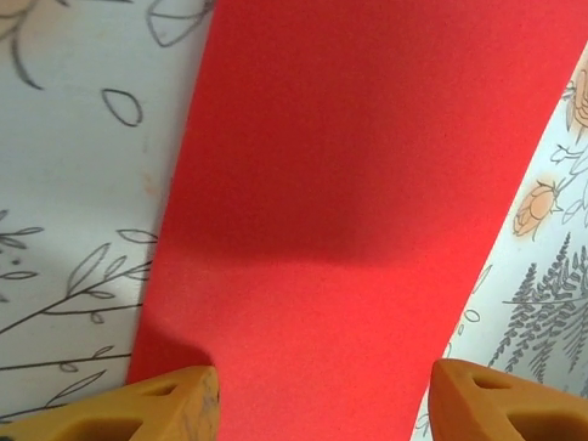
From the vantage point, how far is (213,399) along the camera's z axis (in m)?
0.09

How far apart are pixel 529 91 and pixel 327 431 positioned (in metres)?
0.10

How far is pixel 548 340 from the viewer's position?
7.75 inches

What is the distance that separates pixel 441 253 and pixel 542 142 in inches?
1.64

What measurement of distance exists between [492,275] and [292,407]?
72 mm

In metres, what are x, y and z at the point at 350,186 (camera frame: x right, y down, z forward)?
(0.011, -0.007, 0.091)

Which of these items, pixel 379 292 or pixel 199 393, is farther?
pixel 379 292

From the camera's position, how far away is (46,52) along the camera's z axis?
0.06m

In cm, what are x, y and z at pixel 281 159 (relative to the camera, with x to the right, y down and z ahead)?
(-0.2, -1.0, 8.0)

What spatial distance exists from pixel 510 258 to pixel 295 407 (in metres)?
0.08

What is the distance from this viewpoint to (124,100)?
0.205ft

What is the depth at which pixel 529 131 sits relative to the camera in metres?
0.12

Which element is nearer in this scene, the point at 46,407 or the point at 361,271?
the point at 46,407

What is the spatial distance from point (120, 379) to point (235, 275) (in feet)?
0.09

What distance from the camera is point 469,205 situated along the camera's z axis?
11.7 centimetres

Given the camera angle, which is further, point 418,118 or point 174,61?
point 418,118

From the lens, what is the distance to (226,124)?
7.2cm

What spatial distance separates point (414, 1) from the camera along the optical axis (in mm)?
79

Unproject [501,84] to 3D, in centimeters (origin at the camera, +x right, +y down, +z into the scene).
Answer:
(4.6, -3.0, 10.2)

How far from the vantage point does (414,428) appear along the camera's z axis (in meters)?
0.16

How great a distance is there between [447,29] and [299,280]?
2.17 inches
